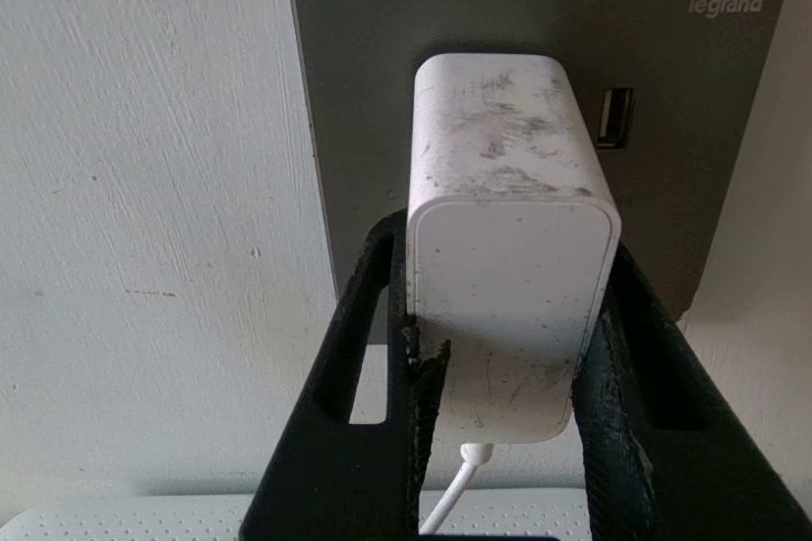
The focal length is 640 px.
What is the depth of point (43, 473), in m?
0.204
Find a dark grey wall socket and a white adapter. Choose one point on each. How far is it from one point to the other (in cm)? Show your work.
Dark grey wall socket: at (655, 30), depth ≈ 11.4 cm
White adapter: at (515, 224), depth ≈ 9.0 cm
Difference in the image plane ≈ 4.6 cm
Depth difference = 11.4 - 9.0 = 2.4 cm
Total distance = sqrt(difference in the image plane^2 + depth difference^2) = sqrt(4.6^2 + 2.4^2) = 5.2 cm
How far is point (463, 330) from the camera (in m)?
0.102
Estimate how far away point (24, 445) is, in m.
0.196
